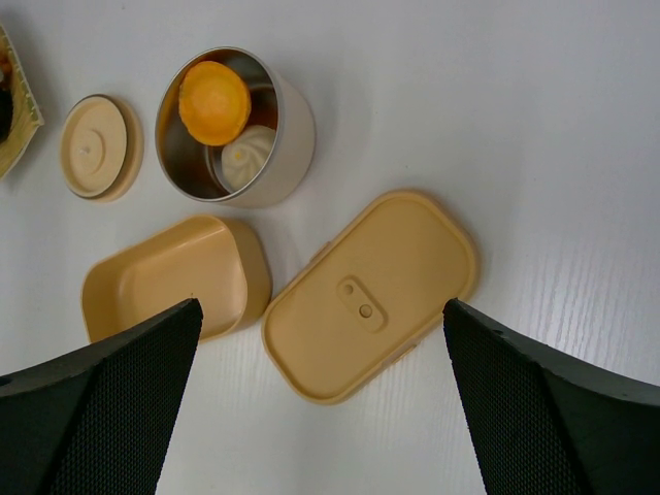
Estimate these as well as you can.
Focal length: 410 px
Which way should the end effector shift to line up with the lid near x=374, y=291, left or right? Right
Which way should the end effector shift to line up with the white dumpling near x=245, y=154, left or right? Left
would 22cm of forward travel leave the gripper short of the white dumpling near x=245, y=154 Nope
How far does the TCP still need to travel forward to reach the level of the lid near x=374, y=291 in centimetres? 9.3cm
